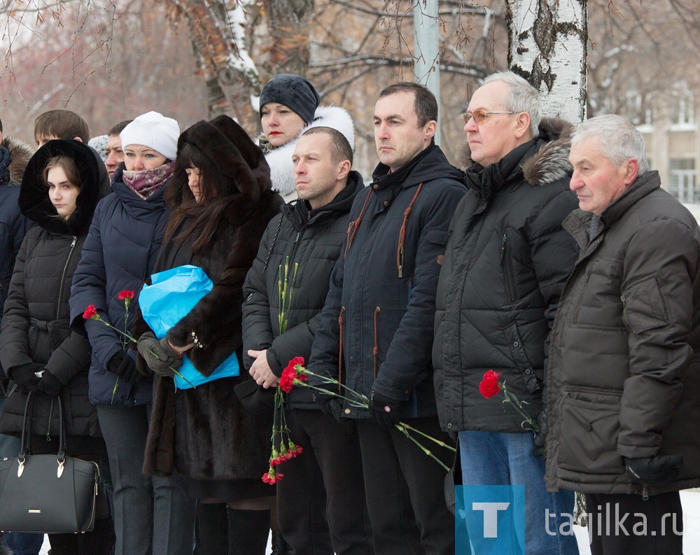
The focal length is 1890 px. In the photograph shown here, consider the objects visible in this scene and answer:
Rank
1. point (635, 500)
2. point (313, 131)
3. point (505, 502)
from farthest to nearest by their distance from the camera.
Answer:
point (313, 131) → point (505, 502) → point (635, 500)

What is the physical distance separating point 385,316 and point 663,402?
198cm

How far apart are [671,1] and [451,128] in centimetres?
1648

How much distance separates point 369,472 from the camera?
7883 millimetres

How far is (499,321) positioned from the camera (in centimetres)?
690

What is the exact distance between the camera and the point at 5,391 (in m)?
10.3

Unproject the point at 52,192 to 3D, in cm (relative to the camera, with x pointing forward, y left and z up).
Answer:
(1003, 157, 45)

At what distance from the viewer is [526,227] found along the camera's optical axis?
6.92 m

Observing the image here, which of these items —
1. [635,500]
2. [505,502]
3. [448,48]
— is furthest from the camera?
[448,48]

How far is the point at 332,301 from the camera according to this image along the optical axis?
807 centimetres

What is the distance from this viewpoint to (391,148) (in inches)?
314

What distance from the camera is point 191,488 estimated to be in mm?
9102

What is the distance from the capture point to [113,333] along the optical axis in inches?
366

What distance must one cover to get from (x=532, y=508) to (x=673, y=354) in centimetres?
144

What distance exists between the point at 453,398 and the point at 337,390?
0.96 meters

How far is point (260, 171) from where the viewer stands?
934cm

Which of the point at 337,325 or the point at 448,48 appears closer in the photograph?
the point at 337,325

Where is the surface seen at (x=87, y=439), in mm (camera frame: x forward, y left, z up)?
(9883, 1372, -844)

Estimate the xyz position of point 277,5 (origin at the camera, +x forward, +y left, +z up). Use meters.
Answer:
(19.17, 0.73, 2.76)

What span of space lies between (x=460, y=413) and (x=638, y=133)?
126 cm

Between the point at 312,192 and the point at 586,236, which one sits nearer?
the point at 586,236

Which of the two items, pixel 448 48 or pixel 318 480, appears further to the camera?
pixel 448 48

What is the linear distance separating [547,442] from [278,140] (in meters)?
3.68
